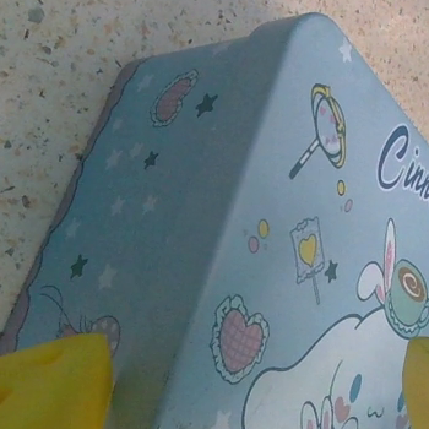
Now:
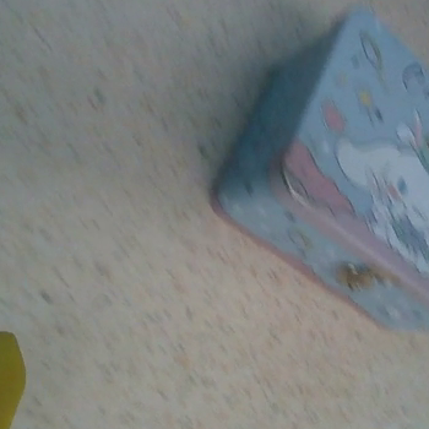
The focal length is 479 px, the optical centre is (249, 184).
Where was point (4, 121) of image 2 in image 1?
out of view
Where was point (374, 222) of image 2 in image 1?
out of view
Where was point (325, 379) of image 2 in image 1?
out of view
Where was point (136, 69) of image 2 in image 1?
out of view
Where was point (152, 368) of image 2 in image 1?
out of view
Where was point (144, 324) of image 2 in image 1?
out of view
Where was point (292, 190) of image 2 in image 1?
out of view
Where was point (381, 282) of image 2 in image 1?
out of view
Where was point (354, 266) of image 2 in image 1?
out of view
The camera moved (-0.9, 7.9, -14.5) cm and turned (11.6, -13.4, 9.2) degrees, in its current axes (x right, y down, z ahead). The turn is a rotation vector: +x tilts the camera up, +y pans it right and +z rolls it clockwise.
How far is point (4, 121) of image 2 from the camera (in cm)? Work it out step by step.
In image 1: out of view, so can't triangulate
Estimated depth ≈ 22.5 cm
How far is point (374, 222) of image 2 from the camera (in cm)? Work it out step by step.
In image 1: out of view, so can't triangulate
Estimated depth ≈ 23.9 cm
